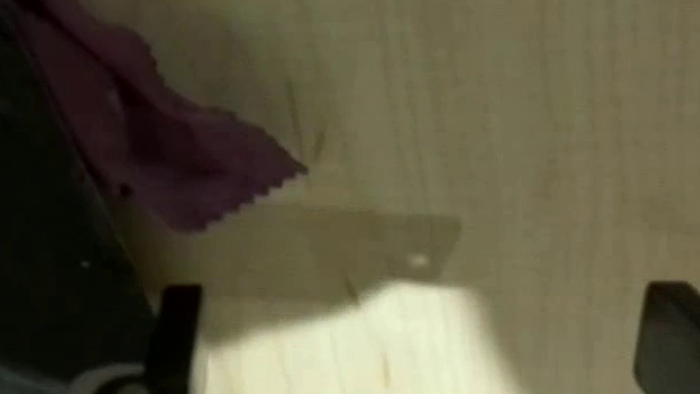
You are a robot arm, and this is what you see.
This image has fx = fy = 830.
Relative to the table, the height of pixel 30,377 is 1.1 in.
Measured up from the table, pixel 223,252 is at 0.0 in.
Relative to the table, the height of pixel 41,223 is 0.8 in.
